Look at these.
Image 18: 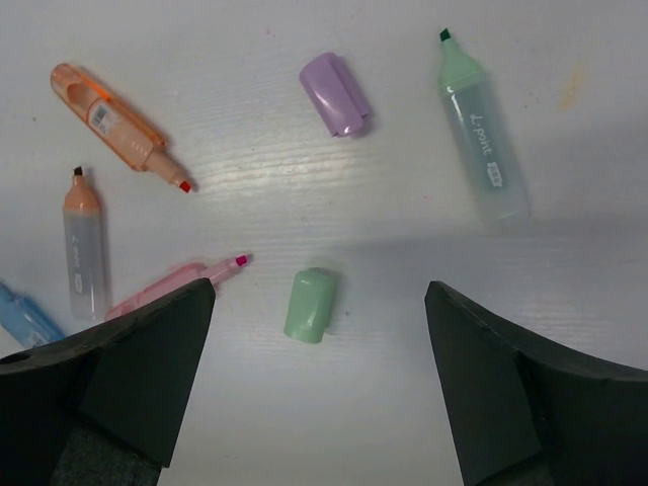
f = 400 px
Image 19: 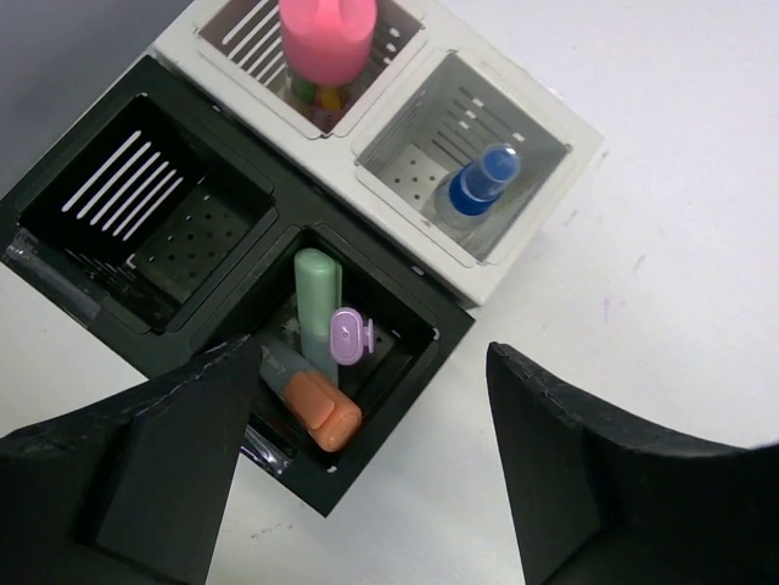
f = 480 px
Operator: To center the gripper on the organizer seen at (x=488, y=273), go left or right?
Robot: right
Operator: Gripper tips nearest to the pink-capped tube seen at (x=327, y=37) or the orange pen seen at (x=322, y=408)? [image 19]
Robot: the orange pen
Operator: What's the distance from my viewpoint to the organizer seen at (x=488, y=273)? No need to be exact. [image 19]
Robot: 217 millimeters
